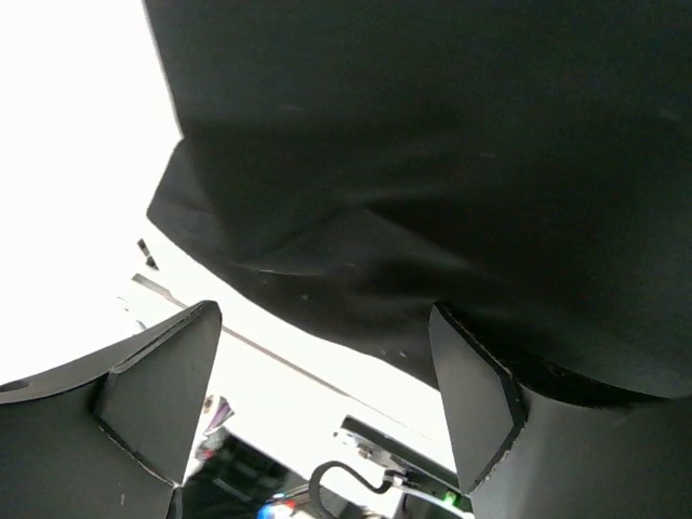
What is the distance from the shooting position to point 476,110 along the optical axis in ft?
0.301

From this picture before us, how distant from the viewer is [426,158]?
0.351 ft

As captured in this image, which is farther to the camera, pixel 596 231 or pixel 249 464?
pixel 249 464

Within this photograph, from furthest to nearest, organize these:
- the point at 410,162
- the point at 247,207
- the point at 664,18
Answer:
the point at 247,207, the point at 410,162, the point at 664,18

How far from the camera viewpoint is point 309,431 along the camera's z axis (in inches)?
18.79

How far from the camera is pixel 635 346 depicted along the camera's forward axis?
0.393ft

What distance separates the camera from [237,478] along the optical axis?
6.453ft

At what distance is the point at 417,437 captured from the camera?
0.308 m

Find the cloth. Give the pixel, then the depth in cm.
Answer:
(433, 162), 10.7 cm

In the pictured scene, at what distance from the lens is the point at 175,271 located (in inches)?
11.13

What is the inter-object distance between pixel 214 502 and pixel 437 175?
2165 mm

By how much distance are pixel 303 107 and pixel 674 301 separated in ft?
0.348

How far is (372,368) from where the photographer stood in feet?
0.789

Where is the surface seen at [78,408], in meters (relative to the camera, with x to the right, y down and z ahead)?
(-0.044, 0.024, 0.071)

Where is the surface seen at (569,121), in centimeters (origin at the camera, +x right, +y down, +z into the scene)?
(4.6, -2.9, 8.4)

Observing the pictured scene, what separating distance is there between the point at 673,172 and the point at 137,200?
8.70 inches

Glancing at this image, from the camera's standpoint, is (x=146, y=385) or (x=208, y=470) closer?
(x=146, y=385)

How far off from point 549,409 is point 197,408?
101mm
